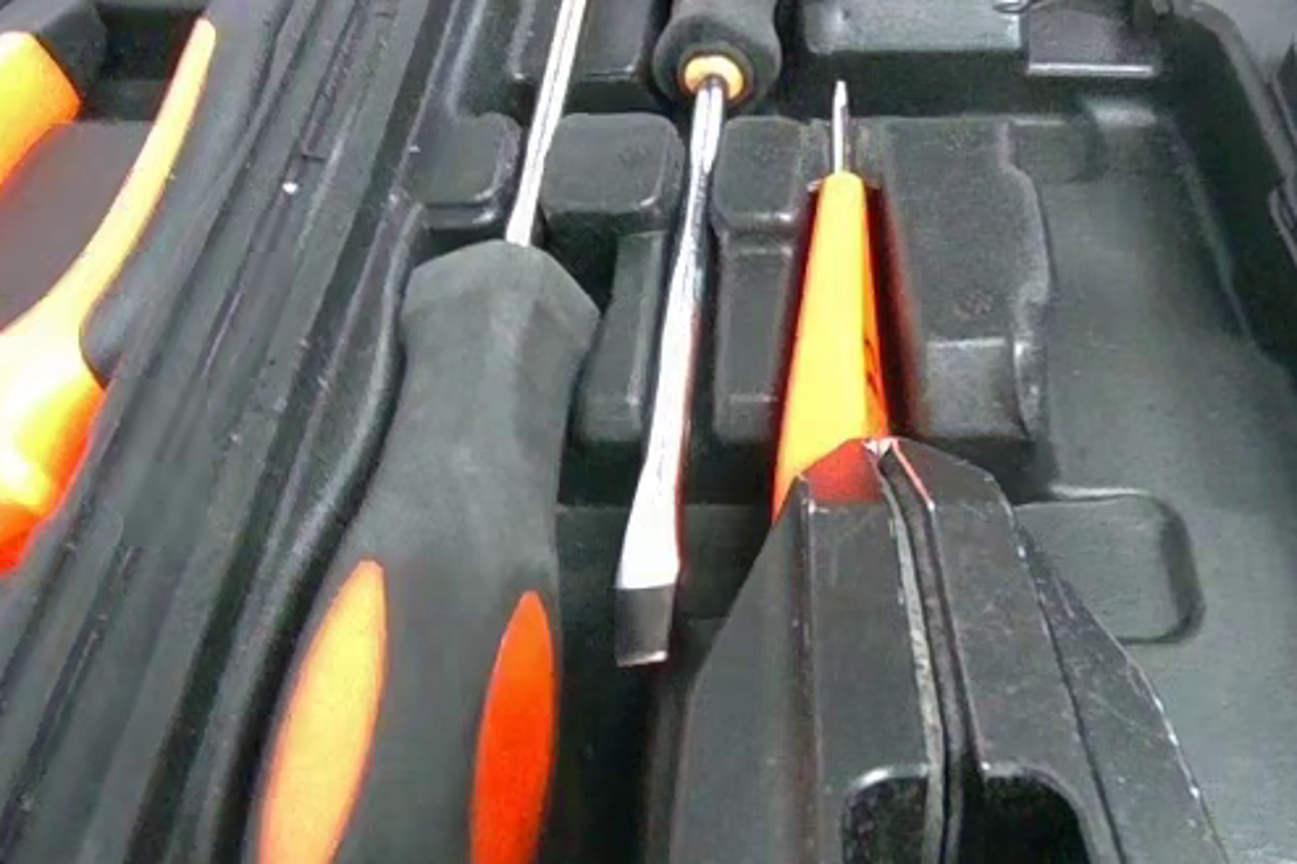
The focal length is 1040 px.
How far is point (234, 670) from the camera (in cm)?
10.0
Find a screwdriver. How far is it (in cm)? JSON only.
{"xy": [395, 820], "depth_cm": 8.7}
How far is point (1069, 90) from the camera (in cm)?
16.6
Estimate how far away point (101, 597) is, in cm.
10.1
